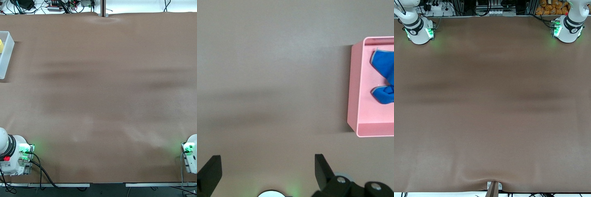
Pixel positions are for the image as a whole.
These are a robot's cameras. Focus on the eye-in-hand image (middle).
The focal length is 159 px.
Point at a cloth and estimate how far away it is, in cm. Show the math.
Pixel: (390, 77)
Edges: (390, 51), (390, 102)
Span in pixels = 102 - 51 = 51 px
Physical span ≈ 18.5 cm
Depth = focal length × physical span / span in pixels = 159 × 18.5 / 51 = 57.7 cm
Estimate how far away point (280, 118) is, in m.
0.63
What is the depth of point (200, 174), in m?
0.12
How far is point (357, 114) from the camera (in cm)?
52.8
